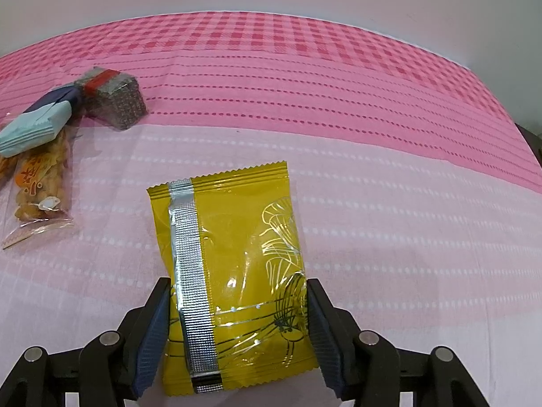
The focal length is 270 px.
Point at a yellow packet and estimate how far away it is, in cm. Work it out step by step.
Location: (225, 229)
Edges: (172, 287), (303, 269)
Size in pixels = sqrt((303 - 172)^2 + (287 - 269)^2) = 132 px
Physical size ≈ 5.4 cm
Depth = focal length * physical size / size in pixels = 270 * 5.4 / 132 = 11.0 cm
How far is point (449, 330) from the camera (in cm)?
10.8
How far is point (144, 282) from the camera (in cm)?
12.6
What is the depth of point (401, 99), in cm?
21.7
